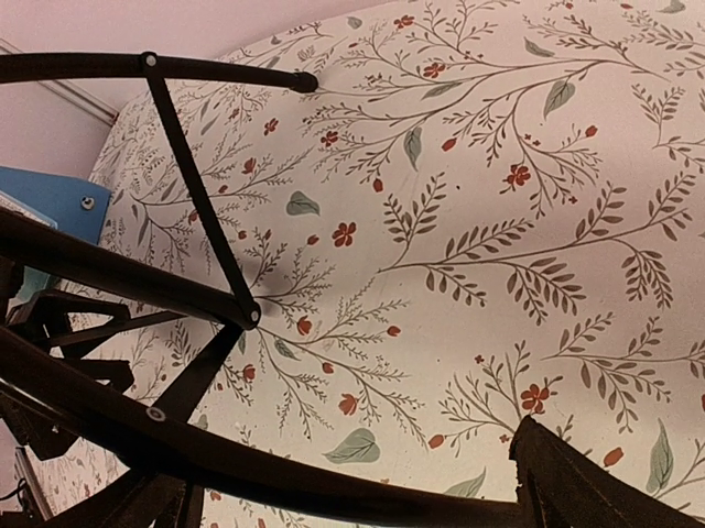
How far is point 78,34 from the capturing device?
398 mm

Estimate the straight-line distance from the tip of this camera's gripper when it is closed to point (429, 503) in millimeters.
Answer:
26

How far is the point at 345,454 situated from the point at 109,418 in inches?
5.89

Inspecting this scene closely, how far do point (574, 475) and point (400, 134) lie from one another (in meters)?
0.21

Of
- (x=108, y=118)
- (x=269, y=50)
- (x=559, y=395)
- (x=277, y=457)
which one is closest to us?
(x=277, y=457)

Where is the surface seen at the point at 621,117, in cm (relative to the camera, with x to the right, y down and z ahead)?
(14.8, -8.0, 16.1)

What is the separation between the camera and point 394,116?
0.24m

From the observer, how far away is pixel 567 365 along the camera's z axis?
145mm

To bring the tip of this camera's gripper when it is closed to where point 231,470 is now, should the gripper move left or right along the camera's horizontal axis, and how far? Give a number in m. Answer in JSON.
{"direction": "left", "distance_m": 0.028}

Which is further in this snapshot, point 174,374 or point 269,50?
point 269,50

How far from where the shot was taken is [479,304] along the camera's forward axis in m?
0.17

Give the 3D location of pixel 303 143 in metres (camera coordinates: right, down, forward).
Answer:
(-0.039, -0.091, 0.276)

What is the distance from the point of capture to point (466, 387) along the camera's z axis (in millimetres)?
166

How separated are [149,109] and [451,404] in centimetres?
58.9

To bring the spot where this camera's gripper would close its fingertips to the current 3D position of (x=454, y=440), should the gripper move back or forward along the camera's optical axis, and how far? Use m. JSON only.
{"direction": "forward", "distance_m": 0.066}

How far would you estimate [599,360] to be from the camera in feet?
0.45

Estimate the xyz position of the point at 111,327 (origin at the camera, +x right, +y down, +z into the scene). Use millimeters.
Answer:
(-203, 55, 266)

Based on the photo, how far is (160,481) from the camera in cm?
7.1

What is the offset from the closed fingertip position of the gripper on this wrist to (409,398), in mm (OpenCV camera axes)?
(26, 16, 84)

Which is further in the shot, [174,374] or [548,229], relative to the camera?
[174,374]

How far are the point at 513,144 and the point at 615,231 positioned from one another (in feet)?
0.24

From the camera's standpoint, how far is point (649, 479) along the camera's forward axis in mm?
108

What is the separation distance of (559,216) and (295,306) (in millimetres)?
160

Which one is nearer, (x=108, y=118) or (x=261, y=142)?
(x=261, y=142)

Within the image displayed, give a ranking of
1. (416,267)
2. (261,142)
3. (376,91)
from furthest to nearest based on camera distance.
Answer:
1. (261,142)
2. (376,91)
3. (416,267)

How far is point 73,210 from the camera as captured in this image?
414 millimetres

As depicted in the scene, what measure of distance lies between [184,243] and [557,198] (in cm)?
29.7
